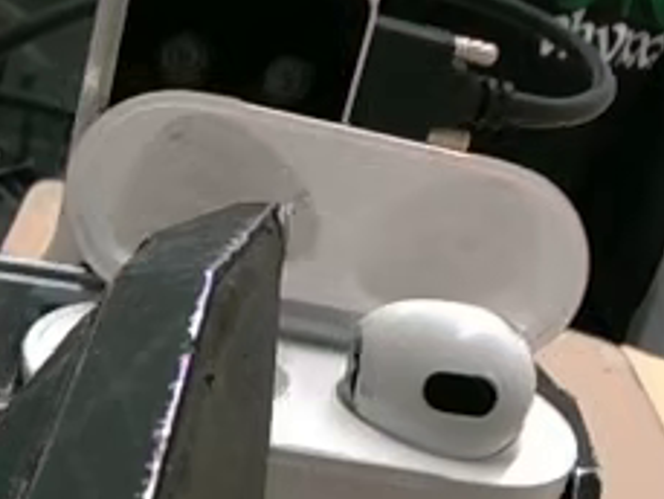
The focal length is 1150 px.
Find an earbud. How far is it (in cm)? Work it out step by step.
Location: (442, 372)
Endpoints: (352, 345), (531, 405)
Apparent size = sqrt((531 - 352)^2 + (405 - 345)^2) = 189 px
Physical size ≈ 2.4 cm
Distance from the camera = focal length * physical size / apparent size = 1150 * 2.4 / 189 = 14.6 cm
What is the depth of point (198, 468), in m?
0.07
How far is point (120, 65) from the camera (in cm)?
19.2
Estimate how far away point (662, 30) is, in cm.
131.9
